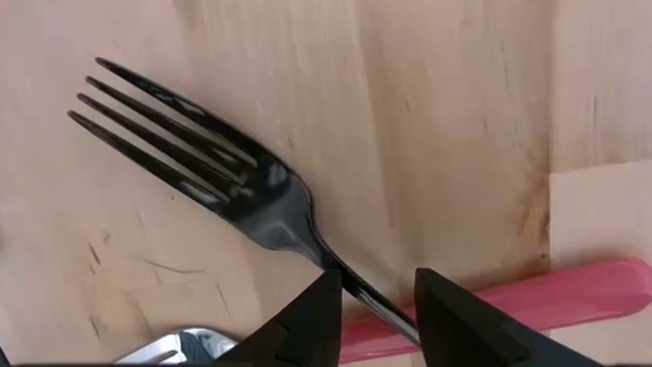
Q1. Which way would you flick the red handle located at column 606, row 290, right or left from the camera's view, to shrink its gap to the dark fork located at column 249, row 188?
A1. left

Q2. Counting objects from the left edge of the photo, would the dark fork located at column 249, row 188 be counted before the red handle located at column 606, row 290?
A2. yes

